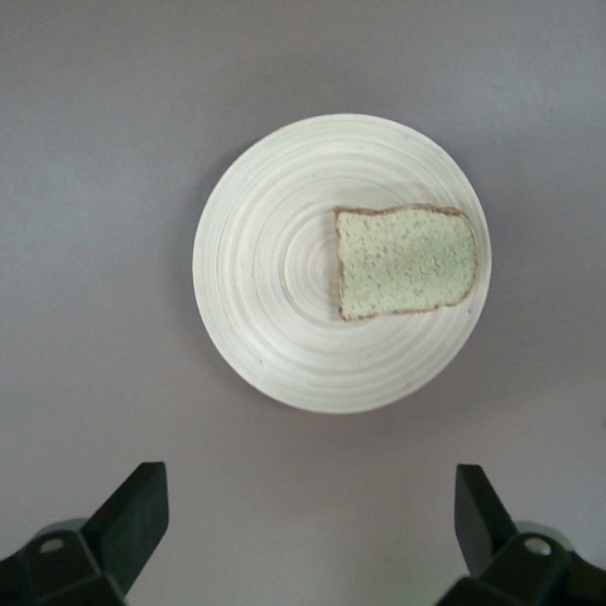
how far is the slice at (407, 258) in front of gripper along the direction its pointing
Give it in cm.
about 34.6 centimeters

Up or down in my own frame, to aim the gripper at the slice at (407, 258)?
up

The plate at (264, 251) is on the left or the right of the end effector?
left

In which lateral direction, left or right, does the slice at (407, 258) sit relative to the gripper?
right

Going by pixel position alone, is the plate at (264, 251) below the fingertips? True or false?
false

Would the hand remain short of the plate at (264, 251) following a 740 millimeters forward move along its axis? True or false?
false

